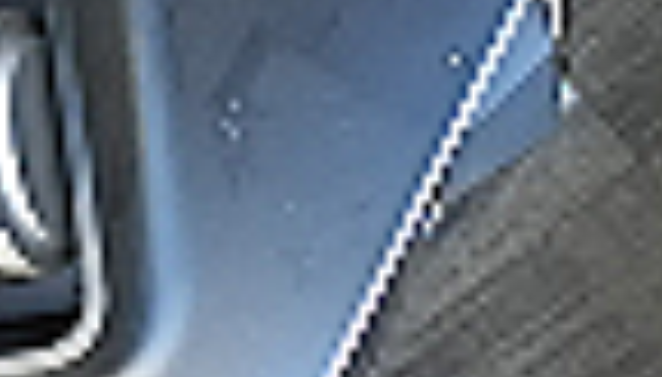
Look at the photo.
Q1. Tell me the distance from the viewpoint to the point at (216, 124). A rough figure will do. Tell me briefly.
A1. The point at (216, 124) sits about 41 centimetres away.

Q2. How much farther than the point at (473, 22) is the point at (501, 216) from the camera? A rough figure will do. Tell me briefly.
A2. Just about 20 centimetres.

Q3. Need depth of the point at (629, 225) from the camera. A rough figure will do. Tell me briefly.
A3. The depth is 60 centimetres.

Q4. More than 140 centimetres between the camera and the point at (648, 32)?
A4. no

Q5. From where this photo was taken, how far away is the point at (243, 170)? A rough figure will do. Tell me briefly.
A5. Looks like 41 centimetres.

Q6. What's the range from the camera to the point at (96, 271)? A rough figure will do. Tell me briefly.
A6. The camera is 41 centimetres from the point at (96, 271).

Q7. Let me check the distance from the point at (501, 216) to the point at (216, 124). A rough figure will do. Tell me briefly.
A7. 27 centimetres or so.

